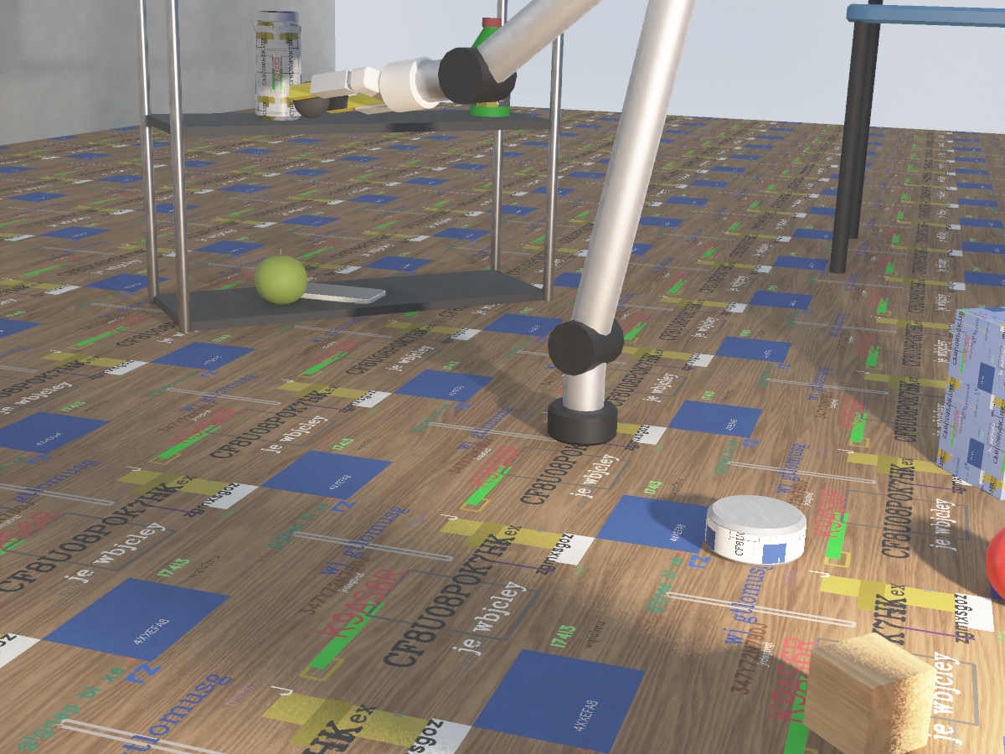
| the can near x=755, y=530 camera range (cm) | 109.7 |
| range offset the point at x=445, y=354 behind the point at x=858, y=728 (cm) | 90.6 |
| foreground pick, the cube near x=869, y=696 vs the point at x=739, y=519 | cube near x=869, y=696 |
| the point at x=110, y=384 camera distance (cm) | 155.7 |
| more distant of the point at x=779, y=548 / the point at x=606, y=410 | point at x=606, y=410 |
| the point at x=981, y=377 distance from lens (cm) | 128.7 |
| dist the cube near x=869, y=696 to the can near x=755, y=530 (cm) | 29.7 |
